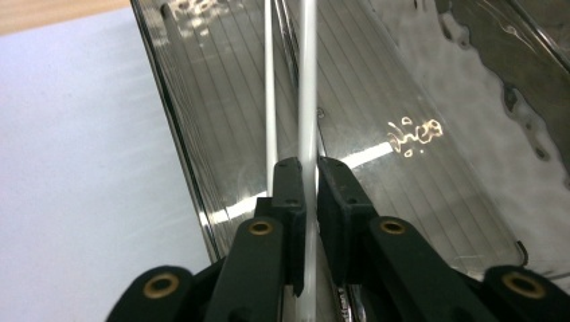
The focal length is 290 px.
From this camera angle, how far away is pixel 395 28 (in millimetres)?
202

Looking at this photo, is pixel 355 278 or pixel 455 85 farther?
pixel 455 85

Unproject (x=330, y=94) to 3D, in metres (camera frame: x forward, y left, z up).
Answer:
(0.195, -0.030, 0.045)

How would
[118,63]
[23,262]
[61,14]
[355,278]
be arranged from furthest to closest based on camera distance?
[61,14]
[118,63]
[23,262]
[355,278]

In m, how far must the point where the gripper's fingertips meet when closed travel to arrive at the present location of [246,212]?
0.064

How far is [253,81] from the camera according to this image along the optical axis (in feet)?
0.643

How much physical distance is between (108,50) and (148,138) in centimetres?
7.9

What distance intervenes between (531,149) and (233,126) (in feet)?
0.521

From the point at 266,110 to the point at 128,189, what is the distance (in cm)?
9.5

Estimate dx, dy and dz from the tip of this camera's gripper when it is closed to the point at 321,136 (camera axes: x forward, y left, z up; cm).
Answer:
(7.0, -1.4, 2.3)

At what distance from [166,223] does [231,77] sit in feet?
0.336

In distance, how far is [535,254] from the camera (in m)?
0.157

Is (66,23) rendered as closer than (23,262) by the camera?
No

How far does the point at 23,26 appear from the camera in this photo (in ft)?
0.761

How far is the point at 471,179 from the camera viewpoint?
0.579 ft

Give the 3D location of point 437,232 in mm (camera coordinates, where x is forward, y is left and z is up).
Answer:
(166, -87, -41)

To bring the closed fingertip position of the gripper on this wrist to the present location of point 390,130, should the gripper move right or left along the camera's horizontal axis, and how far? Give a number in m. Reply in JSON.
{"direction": "right", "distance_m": 0.058}

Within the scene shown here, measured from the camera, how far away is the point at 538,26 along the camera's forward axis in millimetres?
121

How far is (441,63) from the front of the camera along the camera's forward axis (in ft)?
0.571

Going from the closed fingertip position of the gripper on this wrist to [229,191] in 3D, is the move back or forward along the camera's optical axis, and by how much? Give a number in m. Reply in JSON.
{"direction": "forward", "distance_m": 0.056}

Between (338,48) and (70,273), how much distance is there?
8.39 inches

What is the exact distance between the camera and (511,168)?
154 mm

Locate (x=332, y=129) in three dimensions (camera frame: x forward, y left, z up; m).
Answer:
(0.186, -0.030, 0.020)

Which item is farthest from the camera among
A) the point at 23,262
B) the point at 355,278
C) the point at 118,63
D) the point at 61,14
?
the point at 61,14

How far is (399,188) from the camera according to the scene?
0.174 m

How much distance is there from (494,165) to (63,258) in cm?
24.2

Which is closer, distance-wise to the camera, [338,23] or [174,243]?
[174,243]
